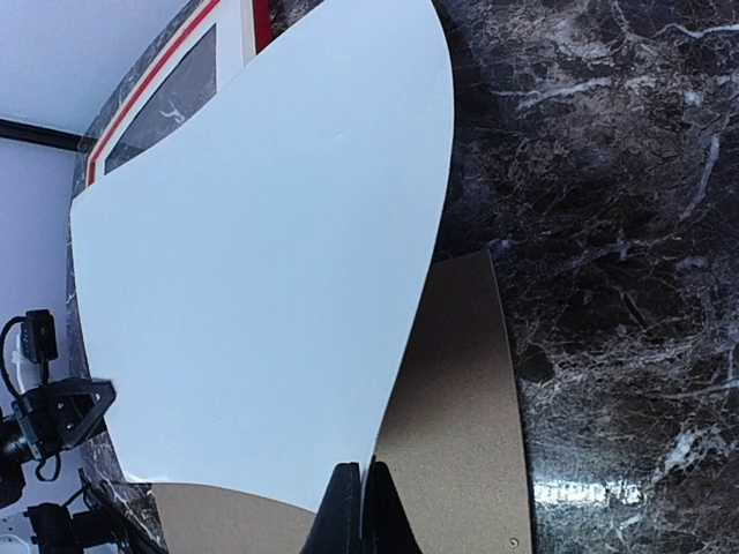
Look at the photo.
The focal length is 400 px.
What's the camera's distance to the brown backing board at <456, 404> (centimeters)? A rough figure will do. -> 17 centimeters.
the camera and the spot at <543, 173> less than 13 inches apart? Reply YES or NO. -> YES.
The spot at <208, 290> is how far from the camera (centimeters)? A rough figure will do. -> 25 centimeters.
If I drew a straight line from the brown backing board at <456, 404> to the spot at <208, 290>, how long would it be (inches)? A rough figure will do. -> 7 inches.
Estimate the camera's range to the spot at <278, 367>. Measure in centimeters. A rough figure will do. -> 21 centimeters.
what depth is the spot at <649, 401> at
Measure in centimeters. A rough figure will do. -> 13 centimeters.
